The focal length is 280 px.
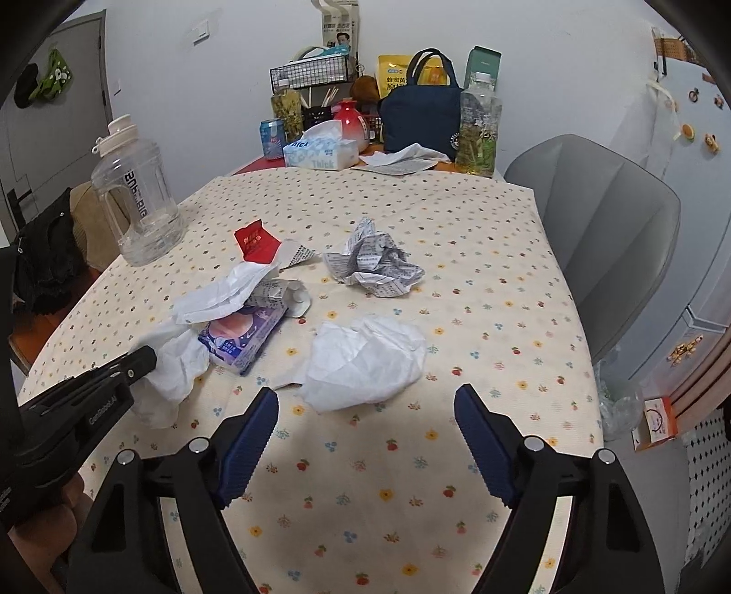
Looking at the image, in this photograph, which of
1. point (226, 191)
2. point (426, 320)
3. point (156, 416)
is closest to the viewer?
point (156, 416)

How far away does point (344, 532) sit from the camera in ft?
0.395

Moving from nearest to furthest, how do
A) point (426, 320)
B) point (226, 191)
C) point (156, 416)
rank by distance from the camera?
point (156, 416) → point (426, 320) → point (226, 191)

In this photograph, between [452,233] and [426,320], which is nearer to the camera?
[426,320]

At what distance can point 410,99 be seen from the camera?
0.483 metres

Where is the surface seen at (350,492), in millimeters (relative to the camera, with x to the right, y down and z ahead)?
(-9, 102, 137)

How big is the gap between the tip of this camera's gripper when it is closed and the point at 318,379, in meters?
0.037

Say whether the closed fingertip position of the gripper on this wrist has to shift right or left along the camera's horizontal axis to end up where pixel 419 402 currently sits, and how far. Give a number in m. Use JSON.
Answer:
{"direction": "right", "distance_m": 0.035}

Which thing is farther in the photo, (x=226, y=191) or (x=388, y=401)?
(x=226, y=191)

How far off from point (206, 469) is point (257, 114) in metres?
1.158

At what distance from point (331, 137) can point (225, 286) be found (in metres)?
0.430

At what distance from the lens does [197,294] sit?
21.5 centimetres

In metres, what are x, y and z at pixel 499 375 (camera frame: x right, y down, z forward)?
(0.099, 0.046, 0.188)

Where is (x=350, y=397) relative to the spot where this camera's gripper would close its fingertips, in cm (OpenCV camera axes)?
(-0.9, 1.0, 2.3)

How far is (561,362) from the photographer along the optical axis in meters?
0.190

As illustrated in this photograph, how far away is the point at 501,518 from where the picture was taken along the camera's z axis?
4.62 inches

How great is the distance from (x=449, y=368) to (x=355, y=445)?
0.087m

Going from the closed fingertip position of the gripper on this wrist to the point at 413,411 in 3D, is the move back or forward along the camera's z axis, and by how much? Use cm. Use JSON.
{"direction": "forward", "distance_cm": 4.4}

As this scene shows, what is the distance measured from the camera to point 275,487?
13.8 centimetres

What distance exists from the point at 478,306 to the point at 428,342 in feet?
0.212

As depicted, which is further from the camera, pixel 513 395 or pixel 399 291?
pixel 399 291

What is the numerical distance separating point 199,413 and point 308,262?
0.182 m

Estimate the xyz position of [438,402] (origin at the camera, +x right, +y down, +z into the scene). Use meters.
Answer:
(0.049, 0.059, 0.177)

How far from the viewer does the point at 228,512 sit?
0.405ft

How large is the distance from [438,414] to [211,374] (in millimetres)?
172

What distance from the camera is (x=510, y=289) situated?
0.253 metres

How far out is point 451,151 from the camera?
538 mm
